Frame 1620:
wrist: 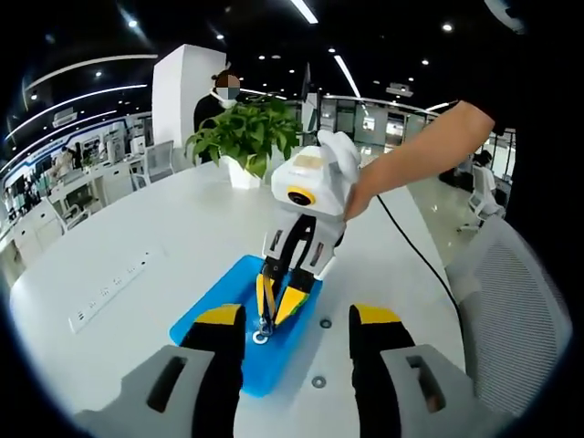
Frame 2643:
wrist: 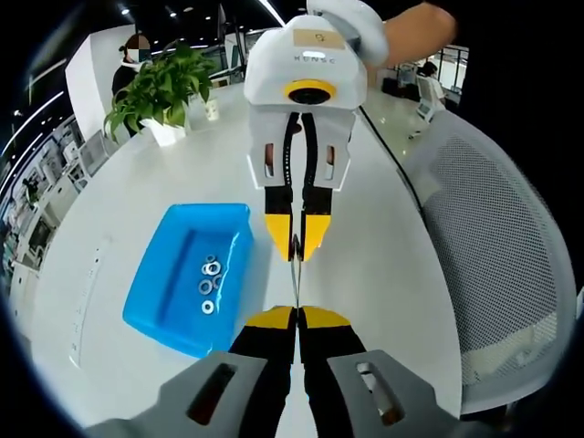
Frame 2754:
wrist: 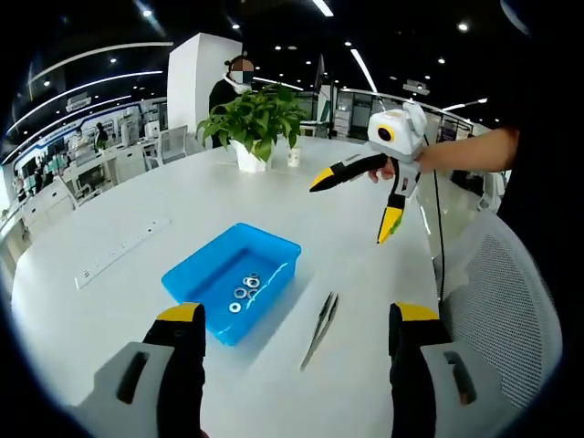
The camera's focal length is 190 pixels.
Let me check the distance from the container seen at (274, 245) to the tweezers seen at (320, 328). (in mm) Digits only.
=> 140
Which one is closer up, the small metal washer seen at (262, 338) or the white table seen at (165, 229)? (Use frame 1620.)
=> small metal washer
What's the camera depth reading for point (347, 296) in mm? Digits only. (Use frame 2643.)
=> 190
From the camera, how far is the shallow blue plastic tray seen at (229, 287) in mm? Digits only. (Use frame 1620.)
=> 243
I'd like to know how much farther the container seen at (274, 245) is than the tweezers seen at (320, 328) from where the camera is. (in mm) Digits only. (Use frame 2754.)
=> 76
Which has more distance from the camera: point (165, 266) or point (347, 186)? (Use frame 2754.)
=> point (347, 186)
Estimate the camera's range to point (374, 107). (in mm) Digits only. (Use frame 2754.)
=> 4773
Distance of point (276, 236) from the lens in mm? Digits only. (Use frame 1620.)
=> 218
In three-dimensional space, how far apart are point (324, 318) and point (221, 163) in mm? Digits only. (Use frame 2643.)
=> 380
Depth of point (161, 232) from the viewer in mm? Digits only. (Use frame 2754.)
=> 356
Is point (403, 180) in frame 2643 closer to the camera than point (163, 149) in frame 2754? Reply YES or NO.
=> YES
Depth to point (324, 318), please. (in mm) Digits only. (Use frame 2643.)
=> 87
